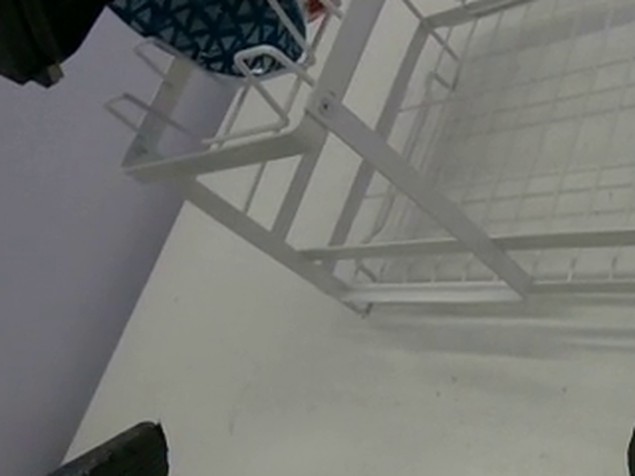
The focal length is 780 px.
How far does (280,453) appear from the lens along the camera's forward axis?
1.983ft

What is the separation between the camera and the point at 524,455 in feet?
1.474

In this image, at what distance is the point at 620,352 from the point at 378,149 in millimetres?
204

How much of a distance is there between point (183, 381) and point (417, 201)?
0.449 meters

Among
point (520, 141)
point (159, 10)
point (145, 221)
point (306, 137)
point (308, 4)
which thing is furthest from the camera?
point (145, 221)

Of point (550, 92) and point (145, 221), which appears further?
point (145, 221)

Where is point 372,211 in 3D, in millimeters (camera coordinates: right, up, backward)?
(48, 22, -684)

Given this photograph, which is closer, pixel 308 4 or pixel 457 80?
pixel 308 4

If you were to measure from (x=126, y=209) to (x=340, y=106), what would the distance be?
2.172ft

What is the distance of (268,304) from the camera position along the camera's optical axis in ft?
2.359

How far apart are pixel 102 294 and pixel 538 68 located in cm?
56.5

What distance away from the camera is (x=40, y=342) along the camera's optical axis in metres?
0.888

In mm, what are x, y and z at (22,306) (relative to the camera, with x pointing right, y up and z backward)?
(-316, -76, -878)

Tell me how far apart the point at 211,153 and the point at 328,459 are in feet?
0.921

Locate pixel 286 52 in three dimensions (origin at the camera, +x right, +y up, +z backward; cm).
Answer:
(-1.3, 8.7, -38.7)

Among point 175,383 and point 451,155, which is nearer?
point 451,155

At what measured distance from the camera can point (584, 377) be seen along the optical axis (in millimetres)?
449

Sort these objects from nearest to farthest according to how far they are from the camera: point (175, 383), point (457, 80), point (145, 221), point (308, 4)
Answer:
point (308, 4), point (457, 80), point (175, 383), point (145, 221)

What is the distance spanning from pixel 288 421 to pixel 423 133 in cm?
27.2

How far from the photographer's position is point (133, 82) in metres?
0.977

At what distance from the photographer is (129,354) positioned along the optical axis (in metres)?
0.853

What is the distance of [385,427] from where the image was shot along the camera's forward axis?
540mm

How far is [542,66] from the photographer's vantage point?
0.625 meters
